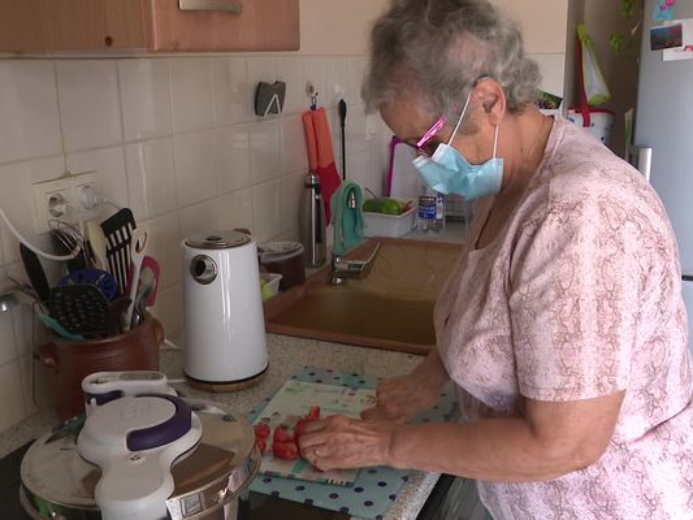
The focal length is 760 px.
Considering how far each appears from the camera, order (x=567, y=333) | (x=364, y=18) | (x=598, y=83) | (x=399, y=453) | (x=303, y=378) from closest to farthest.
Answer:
(x=567, y=333), (x=399, y=453), (x=303, y=378), (x=364, y=18), (x=598, y=83)

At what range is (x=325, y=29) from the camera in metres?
2.09

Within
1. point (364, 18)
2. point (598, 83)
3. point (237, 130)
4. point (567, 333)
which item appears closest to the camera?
point (567, 333)

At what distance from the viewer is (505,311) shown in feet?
2.96

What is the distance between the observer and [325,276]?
1.89 m

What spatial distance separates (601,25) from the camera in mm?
2939

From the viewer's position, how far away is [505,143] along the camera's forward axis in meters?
0.96

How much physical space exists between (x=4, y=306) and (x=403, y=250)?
49.3 inches

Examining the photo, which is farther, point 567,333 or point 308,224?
point 308,224

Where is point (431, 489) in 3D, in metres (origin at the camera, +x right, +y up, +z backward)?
(0.12, -0.32, -1.05)

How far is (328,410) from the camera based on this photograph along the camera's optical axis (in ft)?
3.91

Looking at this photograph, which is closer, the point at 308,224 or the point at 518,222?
the point at 518,222

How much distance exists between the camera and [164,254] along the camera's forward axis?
4.88ft

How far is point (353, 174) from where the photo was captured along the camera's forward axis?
2354 mm

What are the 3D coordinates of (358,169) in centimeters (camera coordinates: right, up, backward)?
(4, 28, -239)

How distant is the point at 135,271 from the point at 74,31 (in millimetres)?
366

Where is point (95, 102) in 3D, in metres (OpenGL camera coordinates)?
(-0.42, 0.26, -1.25)

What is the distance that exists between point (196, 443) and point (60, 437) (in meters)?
0.16

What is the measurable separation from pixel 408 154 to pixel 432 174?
1.46 metres

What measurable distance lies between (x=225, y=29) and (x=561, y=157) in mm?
481

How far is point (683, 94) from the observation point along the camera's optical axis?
7.77 feet

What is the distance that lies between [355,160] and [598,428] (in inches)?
64.0

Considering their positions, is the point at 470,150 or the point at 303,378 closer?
the point at 470,150
